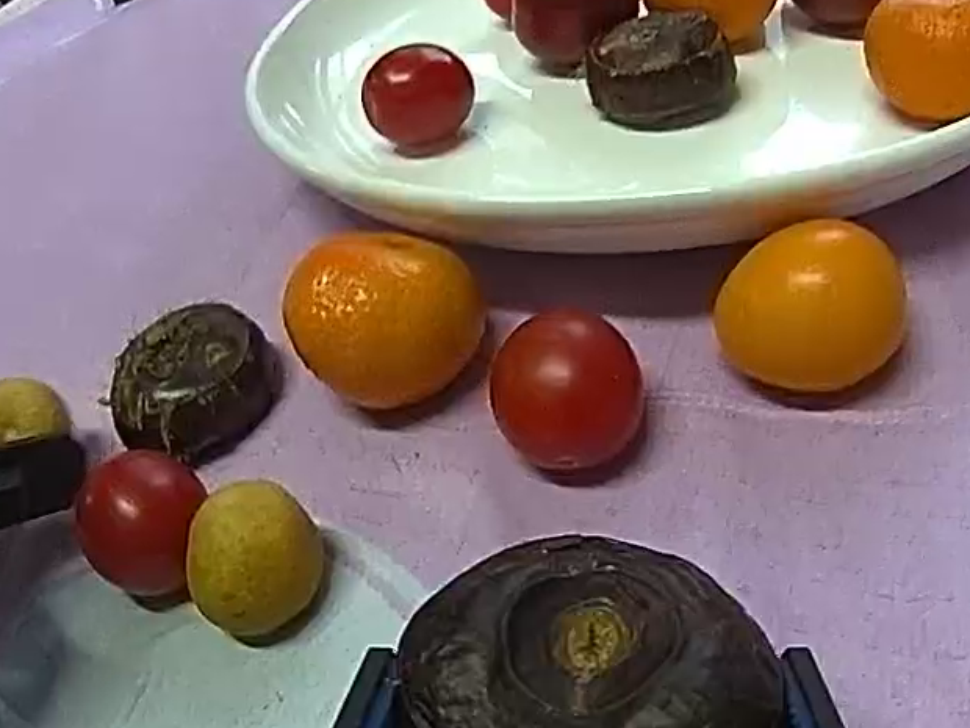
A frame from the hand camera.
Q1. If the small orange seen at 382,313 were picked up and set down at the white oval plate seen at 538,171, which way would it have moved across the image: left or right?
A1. right

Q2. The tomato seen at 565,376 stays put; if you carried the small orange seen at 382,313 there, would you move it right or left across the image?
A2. right

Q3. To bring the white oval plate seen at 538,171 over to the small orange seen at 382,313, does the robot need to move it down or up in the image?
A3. down

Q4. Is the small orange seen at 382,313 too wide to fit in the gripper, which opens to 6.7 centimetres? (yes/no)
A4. no

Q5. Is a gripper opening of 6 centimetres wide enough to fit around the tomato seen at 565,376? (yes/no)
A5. yes

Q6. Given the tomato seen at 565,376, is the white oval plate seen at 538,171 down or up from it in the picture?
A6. up

